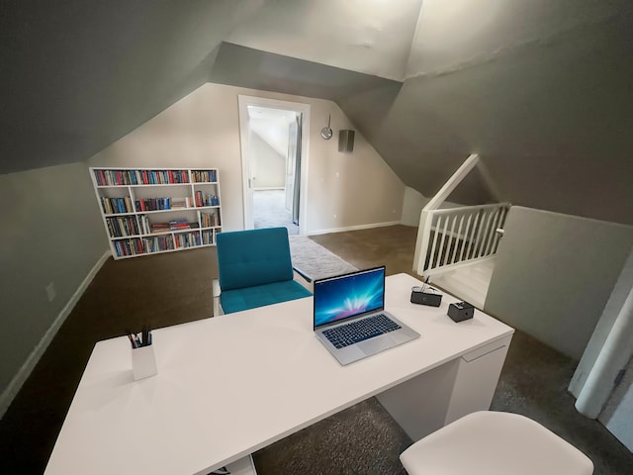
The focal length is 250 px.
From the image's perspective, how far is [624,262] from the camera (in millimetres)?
1561

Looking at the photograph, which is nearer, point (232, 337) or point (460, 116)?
point (232, 337)

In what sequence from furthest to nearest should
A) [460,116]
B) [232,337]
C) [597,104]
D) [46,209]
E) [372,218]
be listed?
[372,218] > [460,116] > [46,209] > [597,104] > [232,337]

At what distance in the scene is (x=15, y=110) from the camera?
40.0 inches

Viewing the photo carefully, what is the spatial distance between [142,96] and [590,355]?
370 cm

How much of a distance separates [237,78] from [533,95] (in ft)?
9.78

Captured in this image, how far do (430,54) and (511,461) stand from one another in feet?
9.18

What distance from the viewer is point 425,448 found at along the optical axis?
2.66 ft

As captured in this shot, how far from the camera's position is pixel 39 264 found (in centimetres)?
189

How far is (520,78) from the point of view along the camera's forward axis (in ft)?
6.13

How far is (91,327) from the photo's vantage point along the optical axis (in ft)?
6.76

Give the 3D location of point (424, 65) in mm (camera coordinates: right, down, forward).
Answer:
(1029, -1630, 2375)

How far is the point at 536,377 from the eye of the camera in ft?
5.74

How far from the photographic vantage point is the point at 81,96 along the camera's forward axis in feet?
4.30

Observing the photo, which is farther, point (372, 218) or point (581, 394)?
point (372, 218)

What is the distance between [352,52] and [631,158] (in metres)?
2.25

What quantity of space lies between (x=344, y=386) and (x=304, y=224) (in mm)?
3696

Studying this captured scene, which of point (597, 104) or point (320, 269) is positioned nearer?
point (597, 104)

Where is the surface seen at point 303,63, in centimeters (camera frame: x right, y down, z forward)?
(-13, -166, 239)

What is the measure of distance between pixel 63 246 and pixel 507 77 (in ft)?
13.2

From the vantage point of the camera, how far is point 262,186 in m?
8.55

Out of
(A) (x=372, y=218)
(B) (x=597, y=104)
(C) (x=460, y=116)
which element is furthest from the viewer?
(A) (x=372, y=218)

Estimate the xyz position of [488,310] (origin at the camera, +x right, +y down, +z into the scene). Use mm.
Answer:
(1670, 707, 2434)
